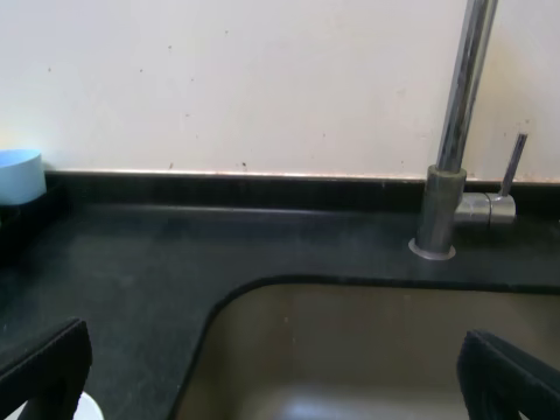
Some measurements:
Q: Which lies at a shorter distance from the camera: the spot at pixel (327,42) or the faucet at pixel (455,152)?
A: Going with the faucet at pixel (455,152).
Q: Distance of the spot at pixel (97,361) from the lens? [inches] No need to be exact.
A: 11 in from the camera.
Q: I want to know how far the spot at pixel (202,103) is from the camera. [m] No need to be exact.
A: Depth: 0.46 m.
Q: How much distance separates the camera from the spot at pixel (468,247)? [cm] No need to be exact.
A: 42 cm from the camera.
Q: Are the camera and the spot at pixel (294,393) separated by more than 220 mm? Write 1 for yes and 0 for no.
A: 1
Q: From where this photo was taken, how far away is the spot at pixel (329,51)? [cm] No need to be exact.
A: It's roughly 43 cm from the lens.
